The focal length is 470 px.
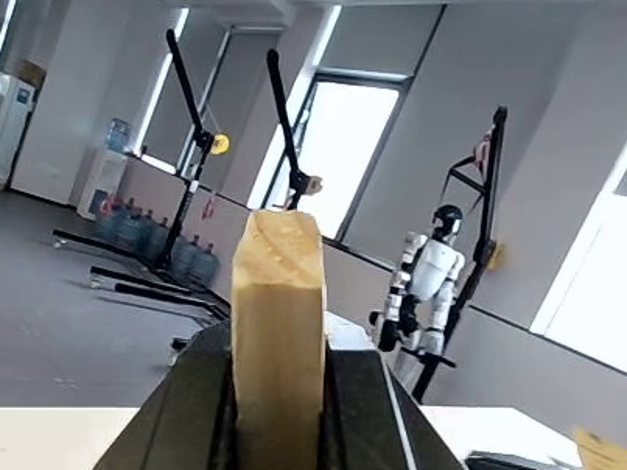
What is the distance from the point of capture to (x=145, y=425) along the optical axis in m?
0.06

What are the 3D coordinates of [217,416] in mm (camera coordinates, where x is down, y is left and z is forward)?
(25, 13, 63)

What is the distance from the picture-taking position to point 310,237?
3.07 inches

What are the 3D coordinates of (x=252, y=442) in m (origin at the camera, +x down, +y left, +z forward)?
(0.030, 0.009, 0.066)

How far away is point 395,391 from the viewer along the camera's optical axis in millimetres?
70

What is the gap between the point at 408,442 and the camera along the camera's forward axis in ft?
0.20

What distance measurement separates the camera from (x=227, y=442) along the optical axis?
0.199 ft

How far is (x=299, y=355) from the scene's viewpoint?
0.216 feet

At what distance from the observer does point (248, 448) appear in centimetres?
6.6

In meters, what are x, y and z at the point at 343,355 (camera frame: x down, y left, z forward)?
(0.019, -0.005, 0.073)

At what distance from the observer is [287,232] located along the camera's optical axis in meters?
0.08

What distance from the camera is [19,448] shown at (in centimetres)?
35.0
